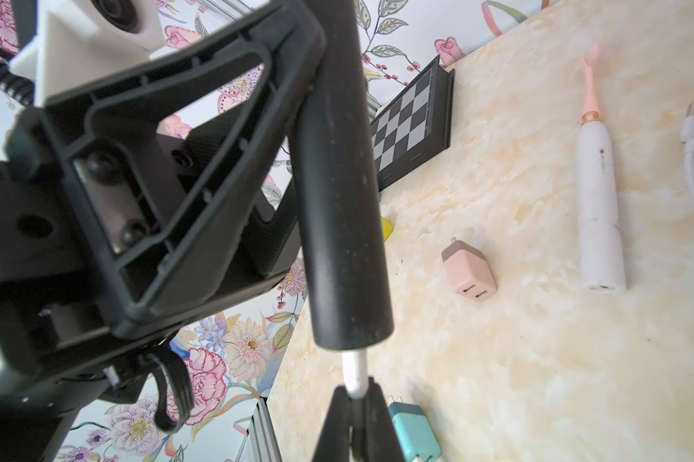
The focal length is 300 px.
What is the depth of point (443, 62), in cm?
54.7
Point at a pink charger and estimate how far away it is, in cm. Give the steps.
Pixel: (469, 271)
Edges: (448, 277), (488, 263)
Span in pixels = sqrt((488 - 448)^2 + (277 - 263)^2) = 42 px
Physical span: about 3.9 cm
Distance = focal length * physical span / span in pixels = 300 * 3.9 / 42 = 27.9 cm
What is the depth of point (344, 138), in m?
0.067
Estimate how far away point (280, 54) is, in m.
0.066
